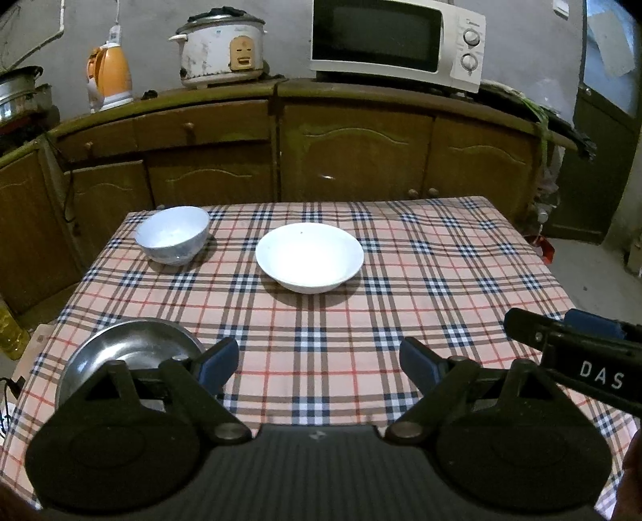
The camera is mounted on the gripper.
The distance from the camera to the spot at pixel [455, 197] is 77 centimeters.
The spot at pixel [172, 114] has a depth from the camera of 61 centimeters.
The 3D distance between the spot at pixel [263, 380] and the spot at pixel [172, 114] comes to 67 centimeters.
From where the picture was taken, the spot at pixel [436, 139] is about 67 centimeters away.
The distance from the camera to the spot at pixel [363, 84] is 69 centimeters.
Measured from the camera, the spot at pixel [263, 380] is 33 centimeters away.
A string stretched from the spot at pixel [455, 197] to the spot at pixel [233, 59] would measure 75 centimeters.
